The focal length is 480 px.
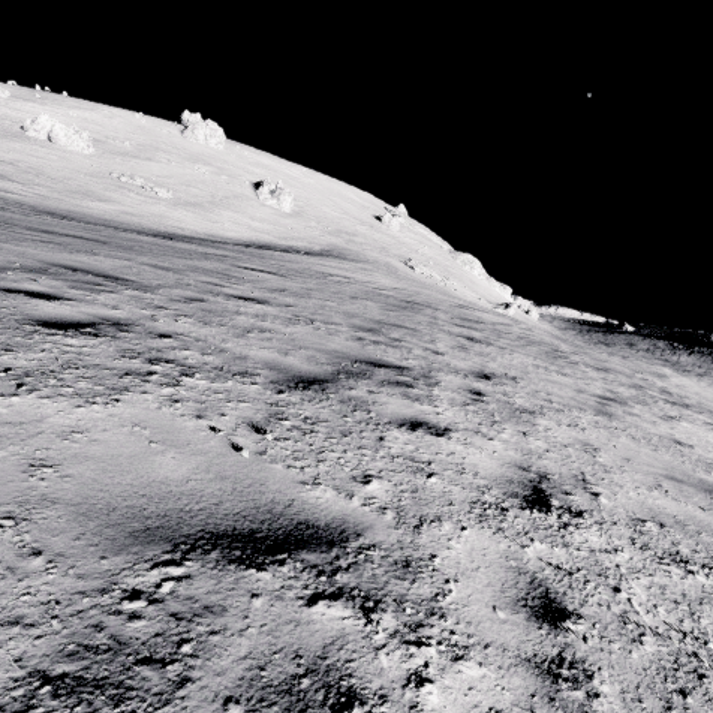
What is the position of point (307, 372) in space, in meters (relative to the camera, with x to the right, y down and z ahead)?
(-0.51, 0.16, 4.87)

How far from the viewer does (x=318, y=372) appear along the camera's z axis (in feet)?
16.3

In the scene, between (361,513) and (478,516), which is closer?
(361,513)

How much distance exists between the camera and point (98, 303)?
5.09 meters

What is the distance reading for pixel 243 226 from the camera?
47.8 meters

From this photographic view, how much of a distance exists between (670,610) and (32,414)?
12.1 ft

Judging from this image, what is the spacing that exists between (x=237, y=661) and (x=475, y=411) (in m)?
4.31

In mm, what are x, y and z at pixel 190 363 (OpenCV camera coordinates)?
(-1447, 59, 4071)

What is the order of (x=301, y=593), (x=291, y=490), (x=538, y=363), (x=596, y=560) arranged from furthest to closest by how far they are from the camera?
1. (x=538, y=363)
2. (x=596, y=560)
3. (x=291, y=490)
4. (x=301, y=593)

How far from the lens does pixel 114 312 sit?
4.94 metres

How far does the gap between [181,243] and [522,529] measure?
17.9m

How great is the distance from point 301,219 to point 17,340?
61264mm

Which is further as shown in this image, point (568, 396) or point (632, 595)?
point (568, 396)

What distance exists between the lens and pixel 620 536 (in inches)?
139

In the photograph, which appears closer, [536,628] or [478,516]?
[536,628]

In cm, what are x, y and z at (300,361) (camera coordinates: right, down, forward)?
(-62, 6, 517)

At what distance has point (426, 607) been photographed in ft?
6.73

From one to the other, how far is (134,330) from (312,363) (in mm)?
1858

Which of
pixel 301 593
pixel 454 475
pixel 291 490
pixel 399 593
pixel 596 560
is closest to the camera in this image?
pixel 301 593

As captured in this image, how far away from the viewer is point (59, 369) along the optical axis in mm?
3144

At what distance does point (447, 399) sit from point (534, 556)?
280 cm

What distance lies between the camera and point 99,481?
2.13 metres

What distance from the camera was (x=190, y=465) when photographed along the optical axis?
251 cm
